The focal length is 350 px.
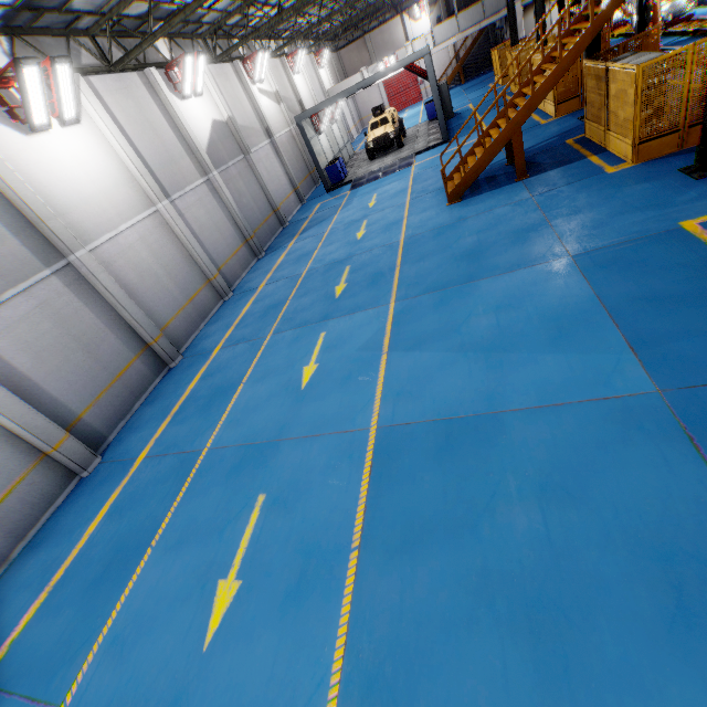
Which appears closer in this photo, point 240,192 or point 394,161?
point 240,192

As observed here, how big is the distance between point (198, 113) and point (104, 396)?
13.3 m

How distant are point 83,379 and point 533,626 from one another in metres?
10.8

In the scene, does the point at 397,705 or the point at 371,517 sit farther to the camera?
the point at 371,517

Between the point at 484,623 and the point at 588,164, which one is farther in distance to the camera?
the point at 588,164

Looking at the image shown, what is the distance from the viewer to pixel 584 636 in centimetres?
323

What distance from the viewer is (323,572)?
4.62m

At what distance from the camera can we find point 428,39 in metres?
29.5

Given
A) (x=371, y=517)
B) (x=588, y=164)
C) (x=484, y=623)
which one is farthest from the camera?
(x=588, y=164)

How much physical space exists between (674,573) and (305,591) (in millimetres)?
3949

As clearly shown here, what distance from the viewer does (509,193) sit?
37.3ft

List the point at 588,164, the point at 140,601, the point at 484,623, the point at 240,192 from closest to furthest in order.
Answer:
the point at 484,623 < the point at 140,601 < the point at 588,164 < the point at 240,192

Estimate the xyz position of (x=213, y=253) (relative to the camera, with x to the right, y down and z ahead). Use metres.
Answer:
(-5.85, -4.18, 14.79)

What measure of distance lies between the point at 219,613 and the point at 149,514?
2.96 meters

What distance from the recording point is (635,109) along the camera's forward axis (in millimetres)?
8891

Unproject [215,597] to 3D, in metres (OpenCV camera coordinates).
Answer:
(-1.93, 3.42, 4.97)

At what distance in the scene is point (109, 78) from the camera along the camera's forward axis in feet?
38.9

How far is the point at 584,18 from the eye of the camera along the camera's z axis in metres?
10.7

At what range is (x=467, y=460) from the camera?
5.01 metres

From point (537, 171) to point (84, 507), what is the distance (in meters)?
15.9

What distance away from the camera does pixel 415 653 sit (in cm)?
363

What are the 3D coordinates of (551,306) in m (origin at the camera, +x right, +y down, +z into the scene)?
(3.75, -0.89, 6.68)

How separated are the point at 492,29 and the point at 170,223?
43192mm
